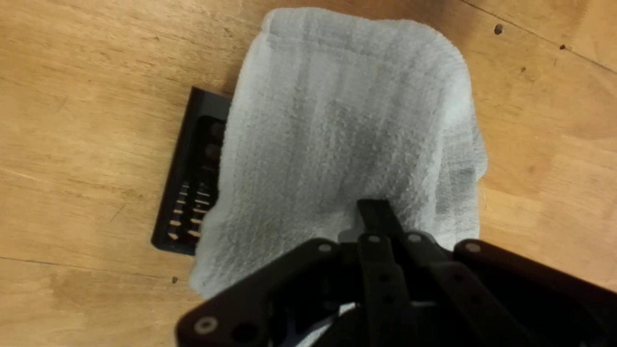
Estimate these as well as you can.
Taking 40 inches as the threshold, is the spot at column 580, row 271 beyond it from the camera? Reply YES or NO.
NO
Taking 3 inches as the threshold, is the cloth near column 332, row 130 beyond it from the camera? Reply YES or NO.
YES
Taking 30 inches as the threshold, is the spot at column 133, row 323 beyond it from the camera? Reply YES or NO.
NO
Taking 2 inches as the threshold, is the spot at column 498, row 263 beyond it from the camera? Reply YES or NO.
YES
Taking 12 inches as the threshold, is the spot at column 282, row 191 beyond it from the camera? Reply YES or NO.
NO
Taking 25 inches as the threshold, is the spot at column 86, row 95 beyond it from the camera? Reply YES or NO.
NO
